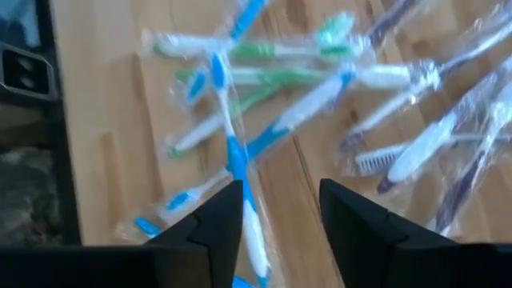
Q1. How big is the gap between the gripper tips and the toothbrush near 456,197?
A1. Estimated at 136 mm.

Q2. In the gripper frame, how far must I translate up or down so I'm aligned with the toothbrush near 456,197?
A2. Move the gripper 38 mm down.

